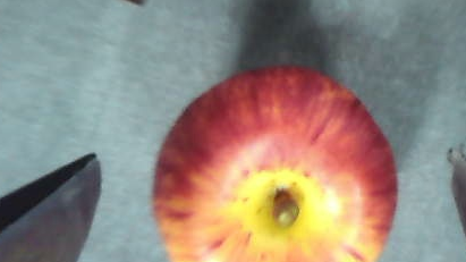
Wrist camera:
1. The distance from the gripper fingertips to the apple at (276, 183) is what? Tell me briefly.
Looks like 1.5 cm.
